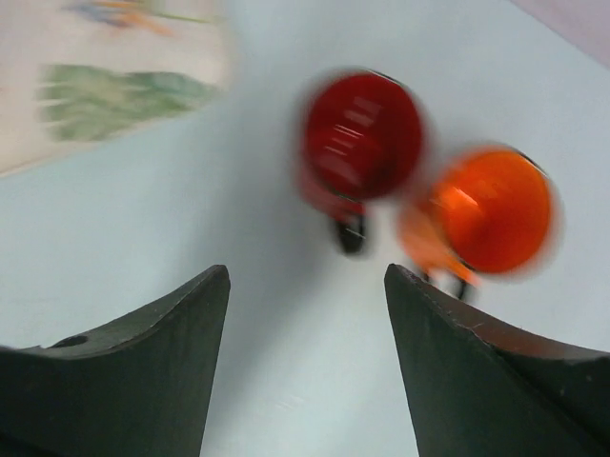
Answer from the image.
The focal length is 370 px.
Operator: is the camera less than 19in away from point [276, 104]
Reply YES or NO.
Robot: YES
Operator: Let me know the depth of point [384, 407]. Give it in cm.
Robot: Close to 30.2cm.
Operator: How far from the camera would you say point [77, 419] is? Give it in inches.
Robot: Roughly 2.3in.
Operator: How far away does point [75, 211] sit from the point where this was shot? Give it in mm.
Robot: Close to 288mm.
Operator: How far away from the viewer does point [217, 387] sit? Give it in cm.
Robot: The camera is 28.8cm from point [217, 387].
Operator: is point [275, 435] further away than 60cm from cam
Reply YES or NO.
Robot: NO
